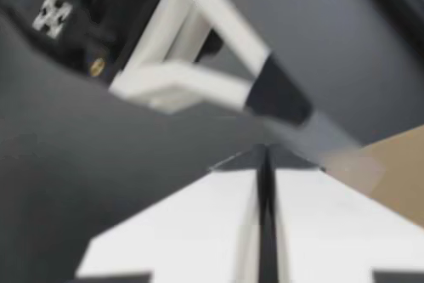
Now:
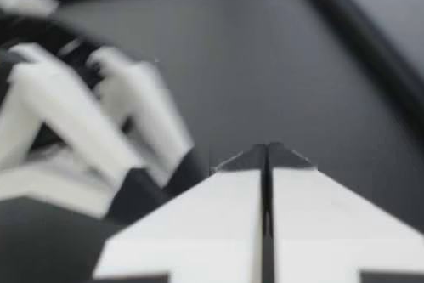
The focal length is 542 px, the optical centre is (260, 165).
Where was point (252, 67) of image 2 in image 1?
[259, 3]
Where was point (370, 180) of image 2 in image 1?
[375, 105]
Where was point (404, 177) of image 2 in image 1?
[410, 101]
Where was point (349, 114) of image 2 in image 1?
[355, 44]
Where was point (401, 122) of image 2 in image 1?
[406, 50]
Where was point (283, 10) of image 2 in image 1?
out of view
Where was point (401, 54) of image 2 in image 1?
out of view
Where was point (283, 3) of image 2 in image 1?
out of view
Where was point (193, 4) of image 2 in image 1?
out of view
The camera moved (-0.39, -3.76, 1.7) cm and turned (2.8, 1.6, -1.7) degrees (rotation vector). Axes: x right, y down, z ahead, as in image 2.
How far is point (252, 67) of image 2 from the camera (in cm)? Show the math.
In image 1: (259, 3)
Lens distortion: small
Corrected for the turn = (259, 3) rotated by (-2.8, -1.6, 1.7) degrees = (248, 31)
Parallax in y = 31 - 67 = -36 px
Pixels from centre = 31 - 165 = -134 px
Depth = (focal length * move down - pixels from centre * move ahead) / parallax = (542 * (-3.76) - (-134) * 1.7) / (-36) = (-2037.92 - (-227.8)) / (-36) = -1810.12 / (-36) = 50.3 cm
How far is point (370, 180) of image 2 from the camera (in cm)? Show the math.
In image 1: (375, 105)
Lens distortion: small
Corrected for the turn = (375, 105) rotated by (-2.8, -1.6, 1.7) degrees = (360, 135)
Parallax in y = 135 - 180 = -45 px
Pixels from centre = 135 - 165 = -30 px
Depth = (focal length * move down - pixels from centre * move ahead) / parallax = (542 * (-3.76) - (-30) * 1.7) / (-45) = (-2037.92 - (-51)) / (-45) = -1986.92 / (-45) = 44.2 cm
